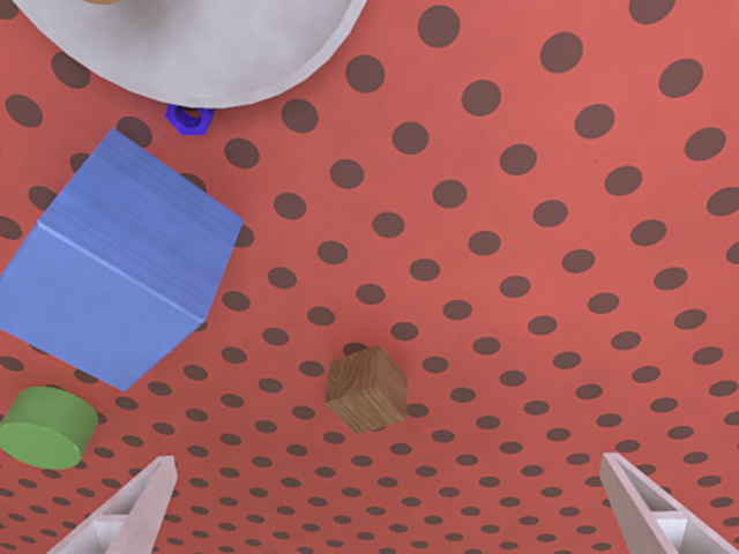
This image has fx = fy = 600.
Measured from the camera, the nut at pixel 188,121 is 18.7 cm away.
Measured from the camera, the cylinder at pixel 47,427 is 28.2 cm away.
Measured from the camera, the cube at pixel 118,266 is 16.7 cm away.
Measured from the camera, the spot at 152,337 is 18.4 cm away.
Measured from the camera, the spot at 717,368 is 25.1 cm away.
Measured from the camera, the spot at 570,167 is 19.2 cm away.
